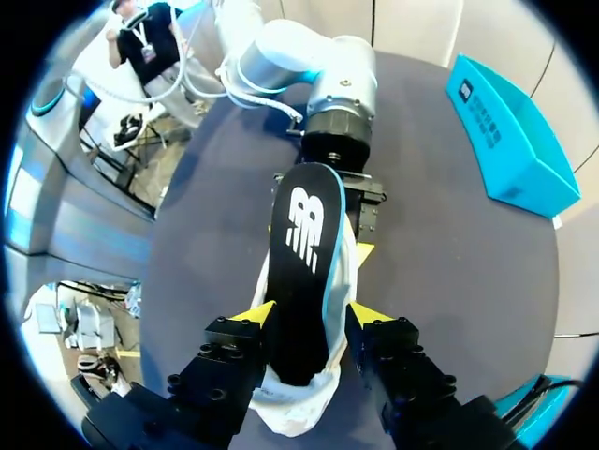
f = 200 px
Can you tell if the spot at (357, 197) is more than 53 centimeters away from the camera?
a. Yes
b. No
b. No
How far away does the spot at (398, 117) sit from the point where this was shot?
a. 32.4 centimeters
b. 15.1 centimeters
a. 32.4 centimeters
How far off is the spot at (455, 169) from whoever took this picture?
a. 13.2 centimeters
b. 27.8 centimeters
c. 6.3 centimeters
b. 27.8 centimeters
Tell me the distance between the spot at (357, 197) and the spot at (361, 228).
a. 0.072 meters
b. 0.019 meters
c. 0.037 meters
c. 0.037 meters
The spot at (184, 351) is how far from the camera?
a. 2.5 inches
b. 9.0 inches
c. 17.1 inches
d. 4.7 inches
b. 9.0 inches
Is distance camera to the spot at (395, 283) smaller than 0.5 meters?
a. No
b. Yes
b. Yes
